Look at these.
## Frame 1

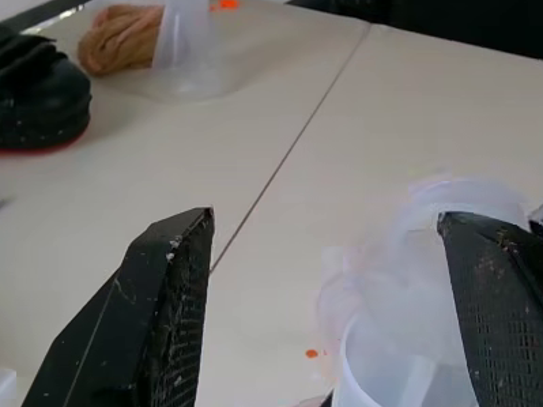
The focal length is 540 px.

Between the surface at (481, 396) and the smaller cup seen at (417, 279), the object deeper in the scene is the smaller cup seen at (417, 279).
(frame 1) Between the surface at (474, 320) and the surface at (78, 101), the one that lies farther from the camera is the surface at (78, 101).
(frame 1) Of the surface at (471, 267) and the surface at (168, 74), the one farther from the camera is the surface at (168, 74).
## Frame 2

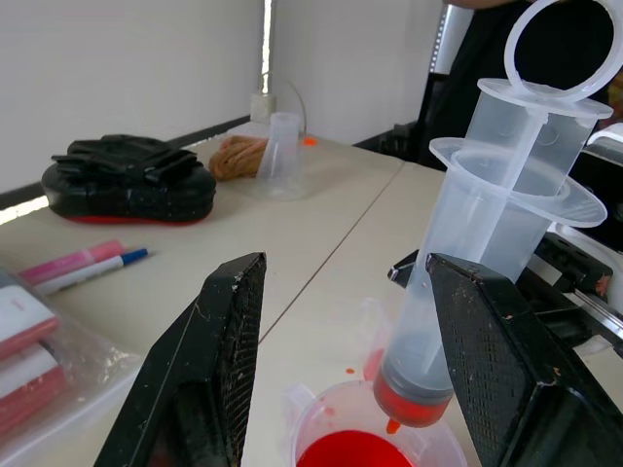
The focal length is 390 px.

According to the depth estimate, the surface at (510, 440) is 6.3 cm from the camera.
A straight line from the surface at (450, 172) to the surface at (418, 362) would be 7.8 cm long.
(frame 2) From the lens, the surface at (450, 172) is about 12.6 cm away.
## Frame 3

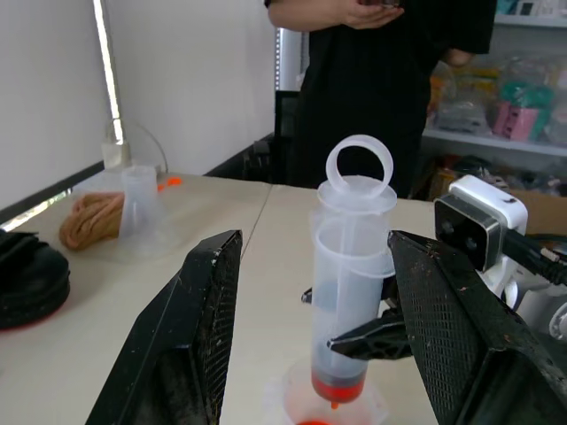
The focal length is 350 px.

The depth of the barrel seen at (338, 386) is 22.4 cm.
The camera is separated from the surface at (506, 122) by 156.1 cm.
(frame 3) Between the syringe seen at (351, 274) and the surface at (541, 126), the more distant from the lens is the surface at (541, 126).
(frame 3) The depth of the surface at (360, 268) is 18.1 cm.
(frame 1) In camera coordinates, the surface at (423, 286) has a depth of 11.9 cm.
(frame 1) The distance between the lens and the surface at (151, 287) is 7.1 cm.
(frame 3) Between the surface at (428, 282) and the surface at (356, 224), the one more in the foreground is the surface at (428, 282).
